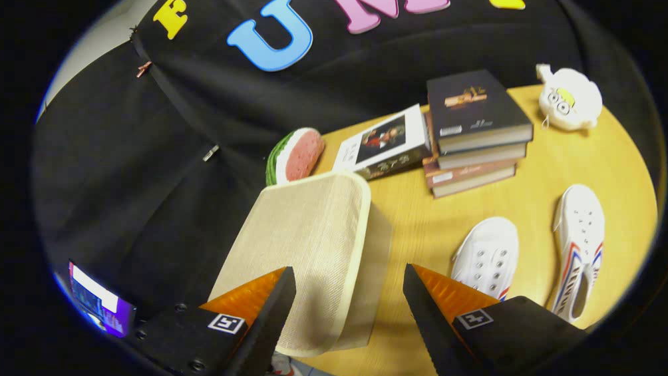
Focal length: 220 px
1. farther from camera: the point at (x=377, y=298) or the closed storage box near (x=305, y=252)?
The point at (x=377, y=298).
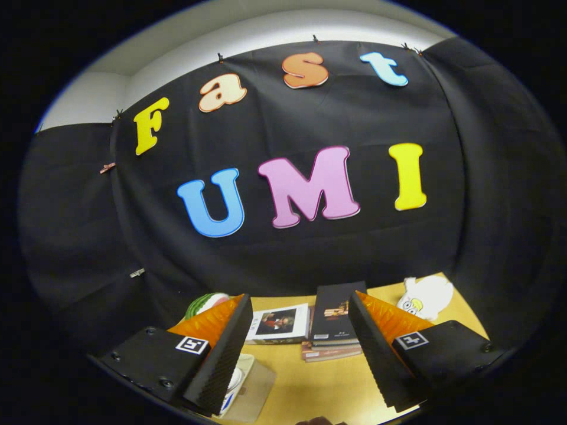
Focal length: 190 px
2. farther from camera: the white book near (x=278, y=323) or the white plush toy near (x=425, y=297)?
The white book.
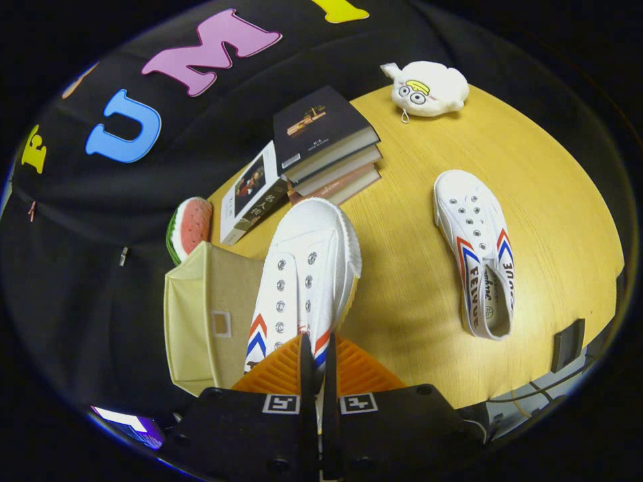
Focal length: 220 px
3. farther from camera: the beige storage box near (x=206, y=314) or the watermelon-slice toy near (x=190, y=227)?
The watermelon-slice toy.
